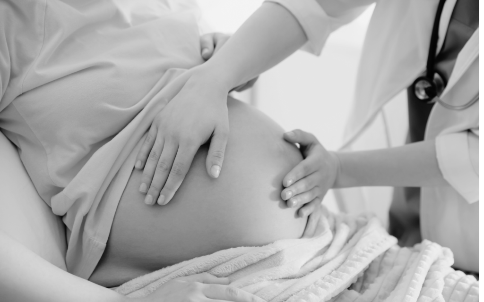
gripper aperture needed for the stethoscope chest piece at <428, 88> (cm)?
4.6 cm
The stethoscope chest piece at <428, 88> — depth (cm)?
90.4 cm
